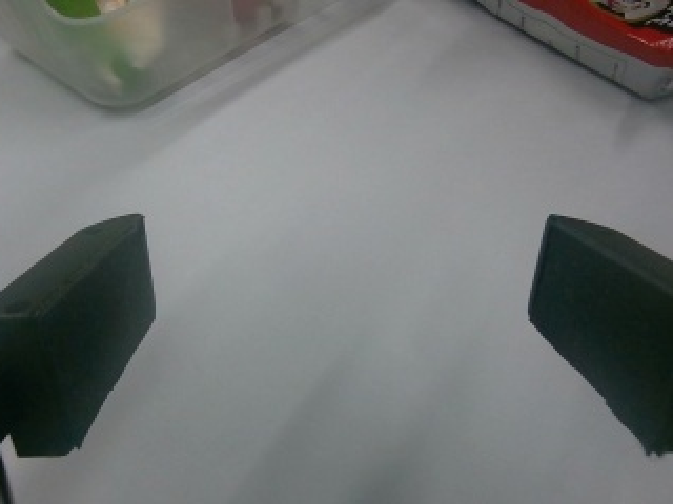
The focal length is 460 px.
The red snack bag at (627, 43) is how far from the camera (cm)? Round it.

22

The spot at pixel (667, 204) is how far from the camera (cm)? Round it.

20

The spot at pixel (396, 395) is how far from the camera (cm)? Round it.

14

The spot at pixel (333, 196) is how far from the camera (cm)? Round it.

20

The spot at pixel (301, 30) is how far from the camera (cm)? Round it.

29

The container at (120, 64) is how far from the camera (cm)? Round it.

21

